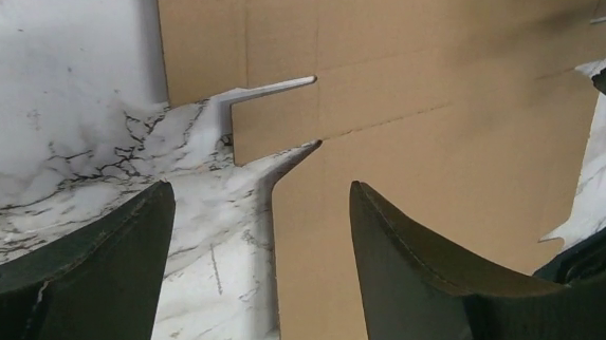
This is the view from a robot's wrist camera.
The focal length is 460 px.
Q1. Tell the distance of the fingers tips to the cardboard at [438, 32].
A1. Something like 11.8 cm.

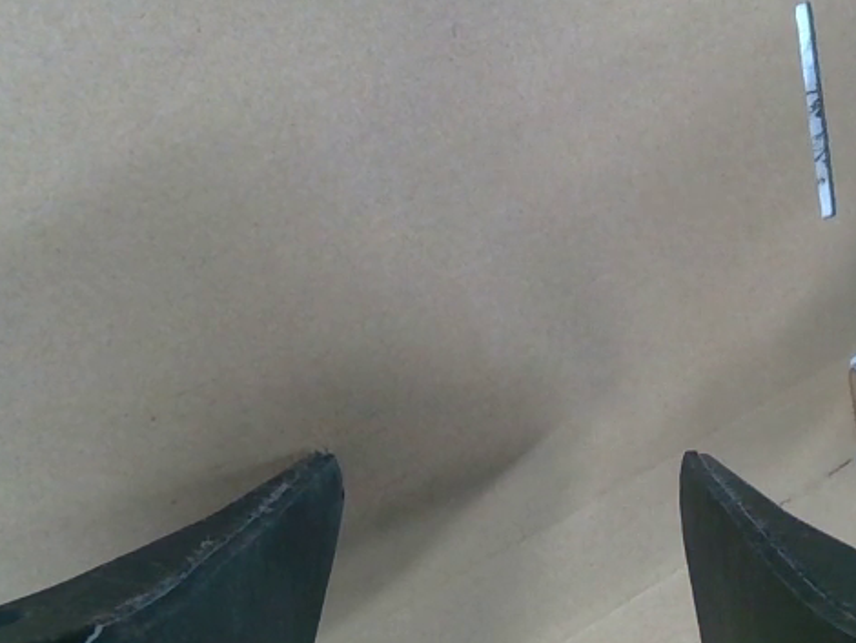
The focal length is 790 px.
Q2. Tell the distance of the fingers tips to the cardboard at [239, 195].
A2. Something like 6.7 cm.

